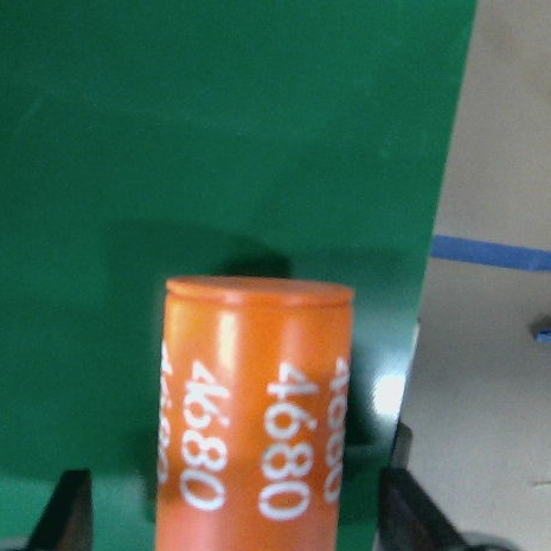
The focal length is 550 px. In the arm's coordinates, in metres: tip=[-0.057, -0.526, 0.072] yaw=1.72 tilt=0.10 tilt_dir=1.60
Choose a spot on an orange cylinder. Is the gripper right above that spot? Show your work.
Orange cylinder: at (257, 348)
Going straight down, the gripper lands at: (238, 483)
Error right in the image ≈ -0.002 m
Error up in the image ≈ 0.048 m
Image right, in the arm's axes = (cos(yaw), sin(yaw)) = (cos(1.72), sin(1.72)) = (-0.149, 0.989)
Image up, in the arm's axes = (-sin(yaw), cos(yaw)) = (-0.989, -0.149)
Move = error right × image right + error up × image up = -0.002 × (-0.149, 0.989) + 0.048 × (-0.989, -0.149) = (-0.047, -0.009) m
Target = tip + move = (-0.057, -0.526) + (-0.047, -0.009) = (-0.104, -0.535) m
Distance to move = √((-0.047)² + (-0.009)²) = 0.048 m
Lined up (within 0.02 m)? 0.048 ≥ 0.02, so no
